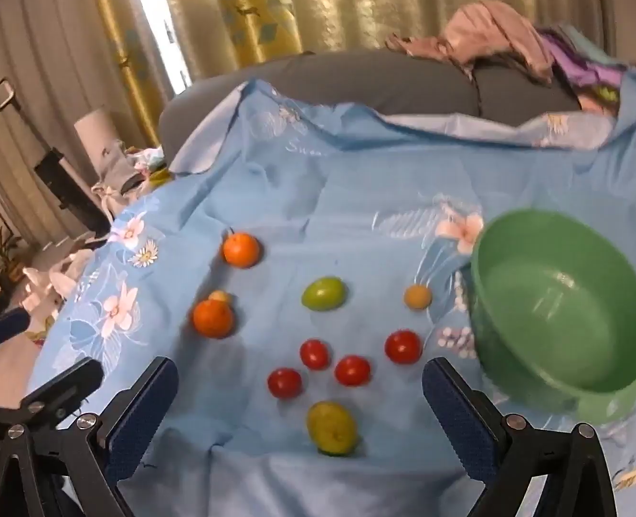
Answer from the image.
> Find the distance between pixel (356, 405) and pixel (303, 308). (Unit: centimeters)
Just about 12 cm.
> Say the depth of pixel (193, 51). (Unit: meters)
About 0.78 m from the camera.
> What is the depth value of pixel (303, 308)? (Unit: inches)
Close to 12 in.
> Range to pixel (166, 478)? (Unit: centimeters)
Pixel (166, 478) sits about 17 cm away.
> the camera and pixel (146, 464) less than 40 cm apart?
Yes
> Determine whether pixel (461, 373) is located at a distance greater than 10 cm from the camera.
Yes
